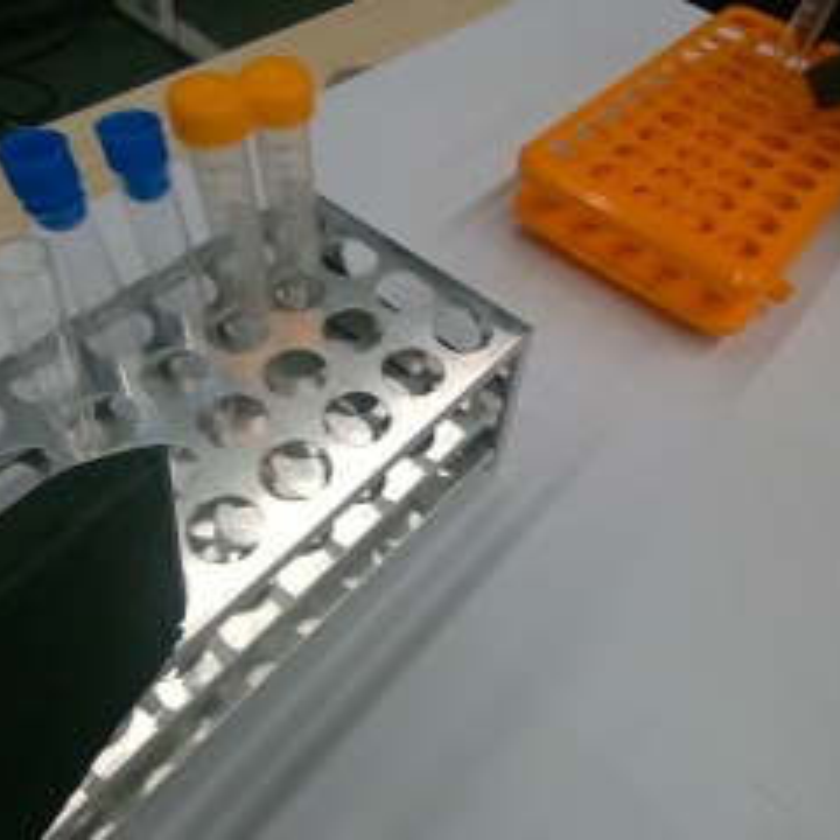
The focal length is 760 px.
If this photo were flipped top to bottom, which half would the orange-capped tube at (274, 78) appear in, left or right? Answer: left
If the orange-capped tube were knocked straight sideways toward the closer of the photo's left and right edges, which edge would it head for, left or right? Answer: left
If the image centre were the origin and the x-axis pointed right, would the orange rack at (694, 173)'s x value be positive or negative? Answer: positive
